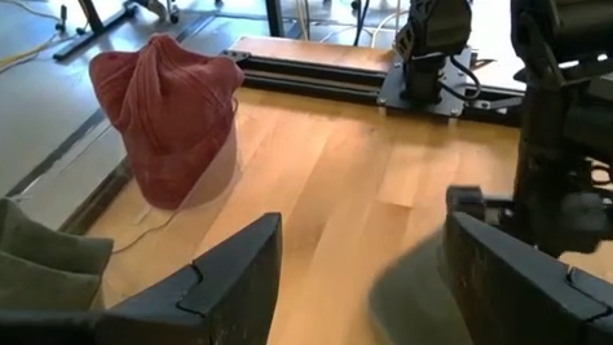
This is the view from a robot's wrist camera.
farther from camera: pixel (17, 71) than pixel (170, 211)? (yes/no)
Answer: Yes
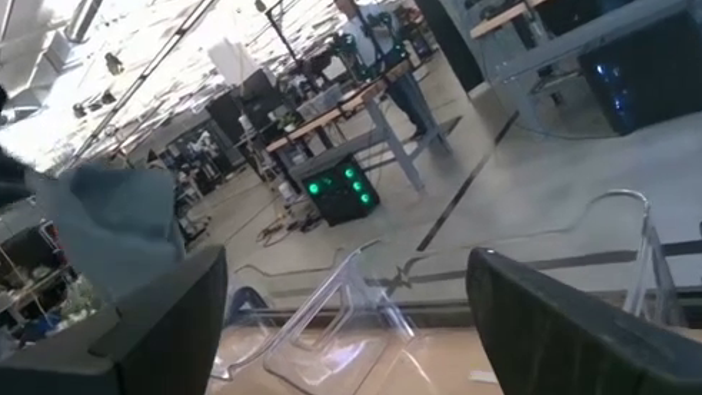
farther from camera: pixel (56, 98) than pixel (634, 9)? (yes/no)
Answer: Yes
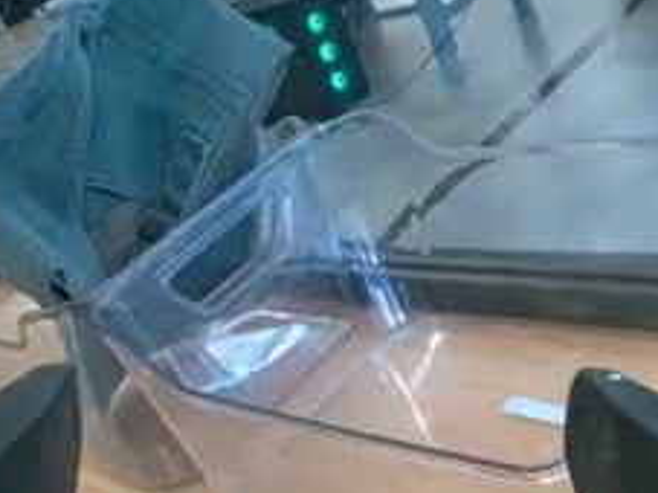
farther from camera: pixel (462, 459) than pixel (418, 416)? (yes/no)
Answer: No
